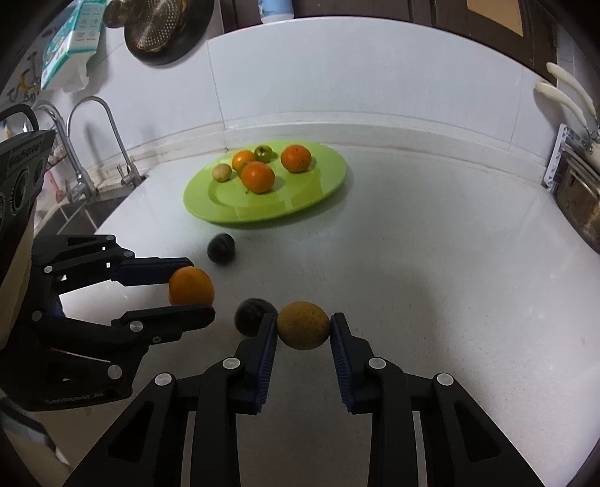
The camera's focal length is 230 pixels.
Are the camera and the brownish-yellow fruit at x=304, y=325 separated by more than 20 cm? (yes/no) no
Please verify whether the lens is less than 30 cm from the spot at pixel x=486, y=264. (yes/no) yes
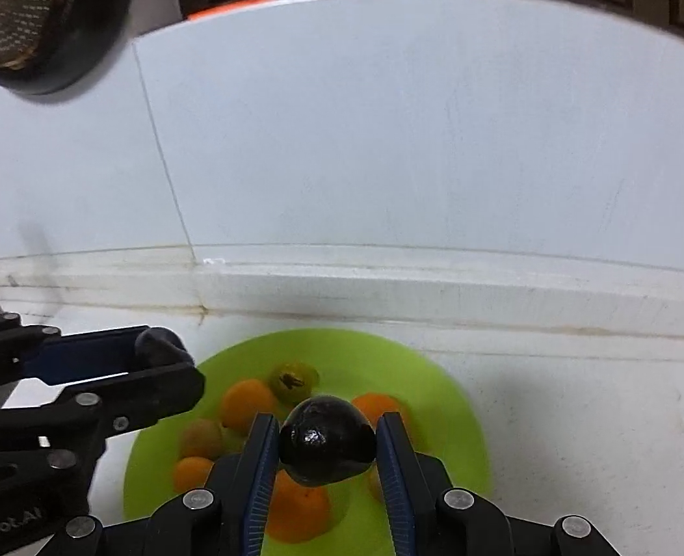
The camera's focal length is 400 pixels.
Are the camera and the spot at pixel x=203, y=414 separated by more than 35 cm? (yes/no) no
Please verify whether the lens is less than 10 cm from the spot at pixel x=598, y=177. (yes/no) no
